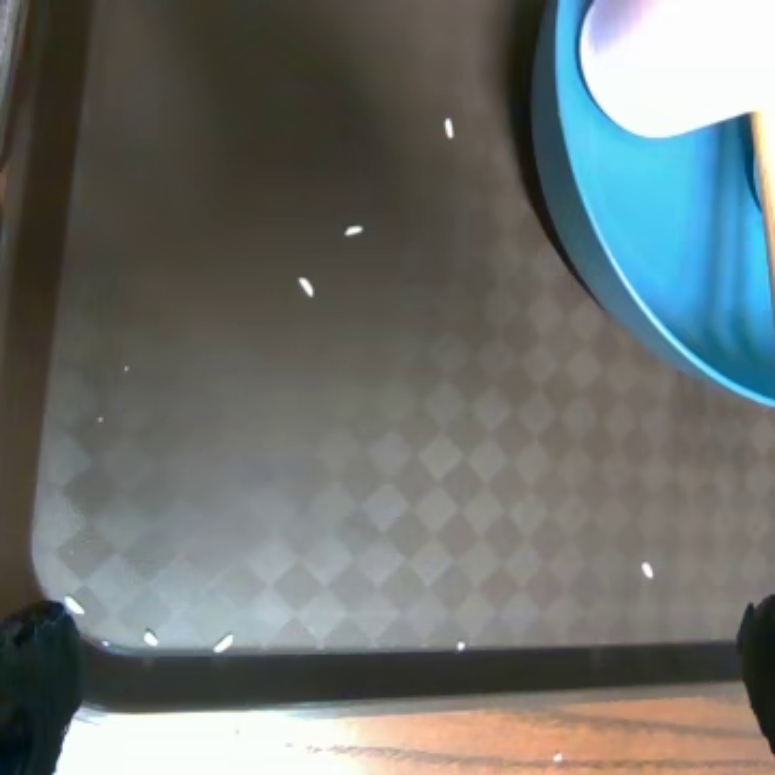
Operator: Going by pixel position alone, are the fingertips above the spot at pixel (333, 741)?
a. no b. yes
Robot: b.
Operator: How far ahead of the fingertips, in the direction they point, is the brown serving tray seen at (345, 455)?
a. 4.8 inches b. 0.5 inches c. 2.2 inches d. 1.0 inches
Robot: a.
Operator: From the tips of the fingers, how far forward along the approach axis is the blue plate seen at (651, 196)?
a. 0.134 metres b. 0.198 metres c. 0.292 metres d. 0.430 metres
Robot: b.
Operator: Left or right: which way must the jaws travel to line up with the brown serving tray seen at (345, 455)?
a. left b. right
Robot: a.
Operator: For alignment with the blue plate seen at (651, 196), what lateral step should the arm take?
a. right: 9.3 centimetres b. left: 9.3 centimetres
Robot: a.
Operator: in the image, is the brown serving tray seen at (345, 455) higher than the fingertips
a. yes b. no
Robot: a.
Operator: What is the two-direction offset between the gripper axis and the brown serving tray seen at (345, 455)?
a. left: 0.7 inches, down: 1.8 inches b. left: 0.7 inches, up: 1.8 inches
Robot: a.
